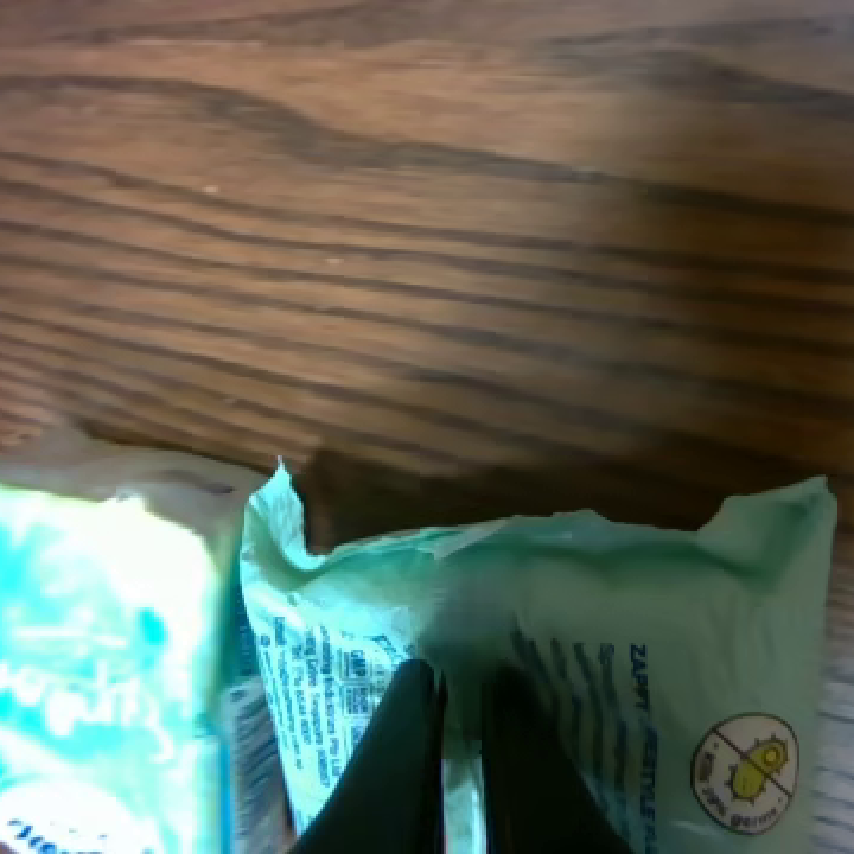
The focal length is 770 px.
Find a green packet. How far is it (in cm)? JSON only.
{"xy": [655, 625], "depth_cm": 8.3}
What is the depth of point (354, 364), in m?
0.12
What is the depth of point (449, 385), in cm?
11.0
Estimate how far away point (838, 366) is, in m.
0.09
